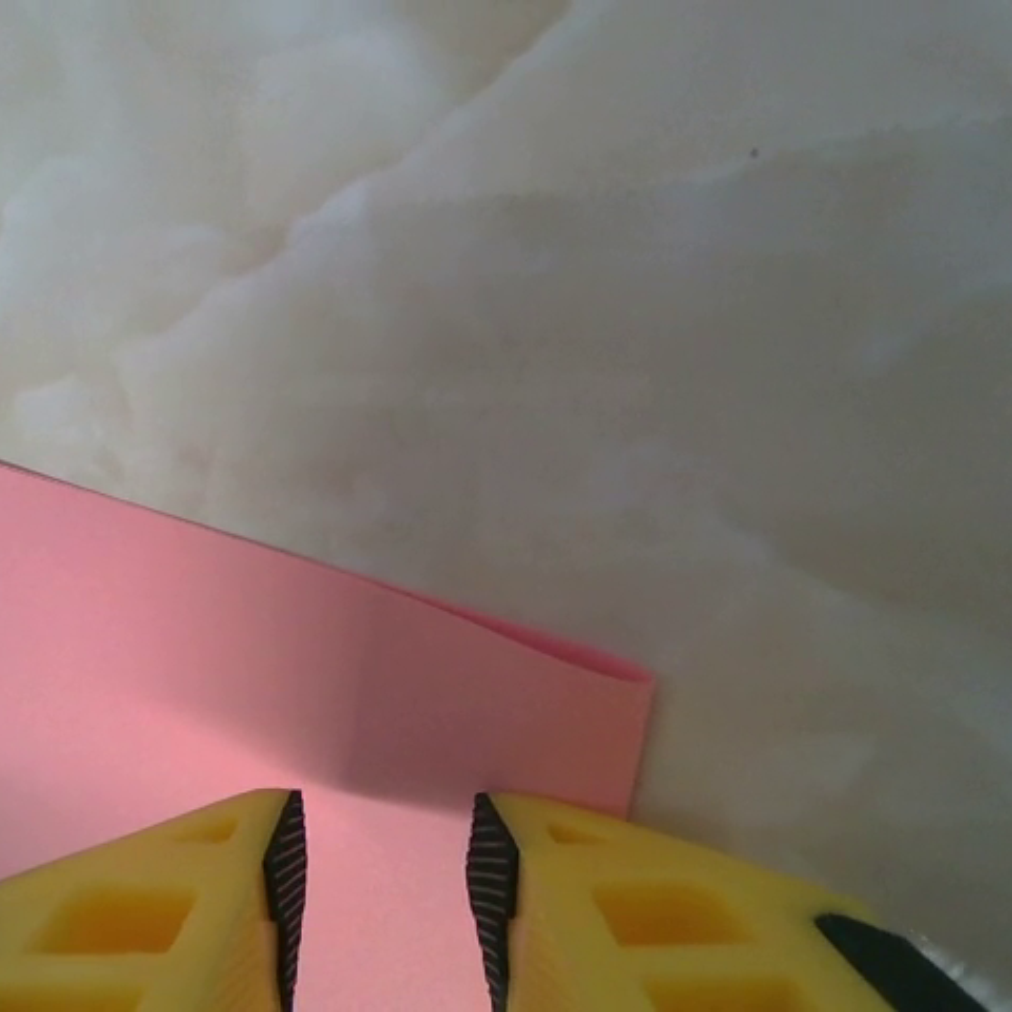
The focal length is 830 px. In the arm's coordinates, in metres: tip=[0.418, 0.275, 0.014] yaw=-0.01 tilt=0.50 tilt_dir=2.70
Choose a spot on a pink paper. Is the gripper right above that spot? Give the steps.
Pink paper: pixel (163, 665)
Where the gripper would land: (410, 810)
Error right in the picture ≈ -0.035 m
Error up in the picture ≈ 0.012 m
Picture right, in the arm's axes = (cos(yaw), sin(yaw)) = (cos(-0.01), sin(-0.01)) = (1.000, -0.010)
Picture up, in the arm's axes = (-sin(yaw), cos(yaw)) = (0.010, 1.000)
Move = error right × picture right + error up × picture up = -0.035 × (1.000, -0.010) + 0.012 × (0.010, 1.000) = (-0.035, 0.012) m
Goal = tip + move = (0.418, 0.275) + (-0.035, 0.012) = (0.383, 0.287) m
Distance to move = √((-0.035)² + 0.012²) = 0.037 m
Lined up (within 0.02 m)? 0.037 ≥ 0.02, so no
